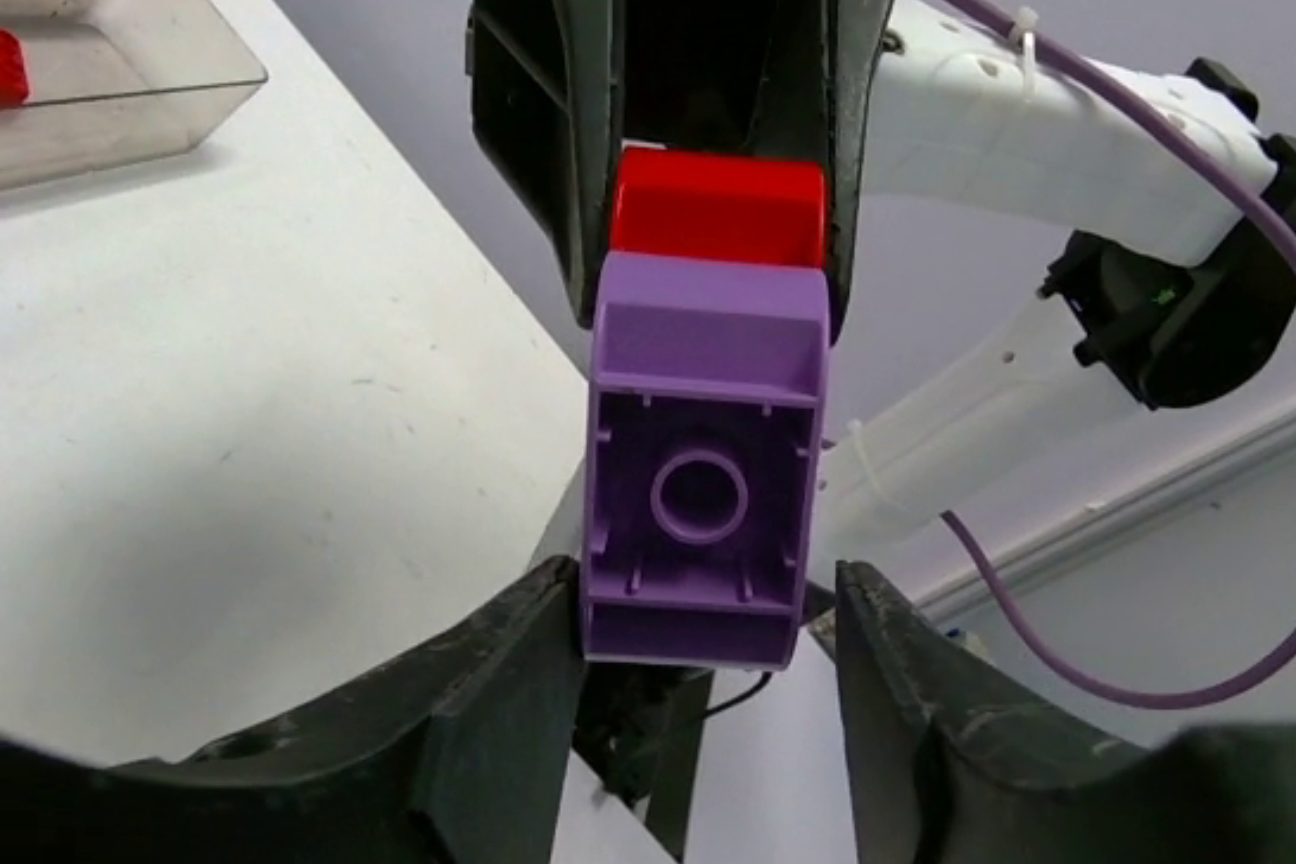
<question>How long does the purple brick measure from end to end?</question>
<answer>~5.8 cm.</answer>
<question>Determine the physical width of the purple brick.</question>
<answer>~3.2 cm.</answer>
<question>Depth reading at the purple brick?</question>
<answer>~12.7 cm.</answer>
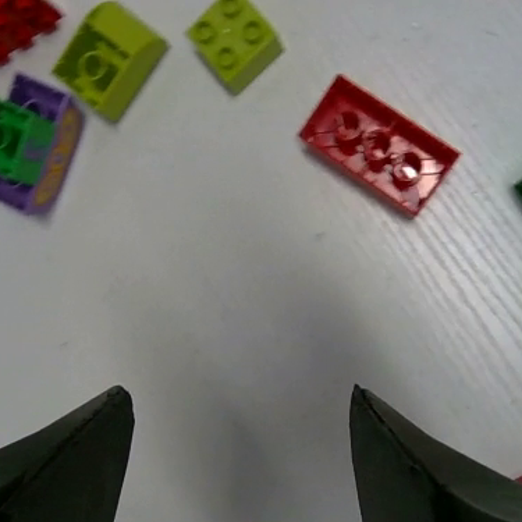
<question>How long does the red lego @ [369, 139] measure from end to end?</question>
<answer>~6.3 cm.</answer>
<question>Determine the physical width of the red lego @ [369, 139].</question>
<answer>~3.1 cm.</answer>
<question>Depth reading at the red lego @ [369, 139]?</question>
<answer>~23.6 cm.</answer>
